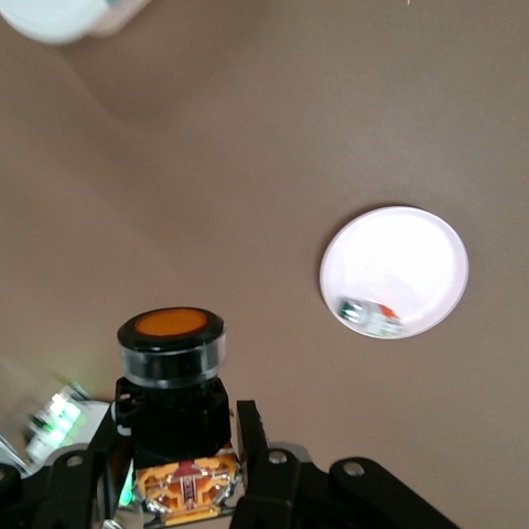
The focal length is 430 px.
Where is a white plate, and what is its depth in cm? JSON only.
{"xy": [397, 258], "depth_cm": 56.8}
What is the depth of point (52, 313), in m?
0.666
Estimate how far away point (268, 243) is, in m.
0.587
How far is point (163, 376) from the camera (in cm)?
12.8
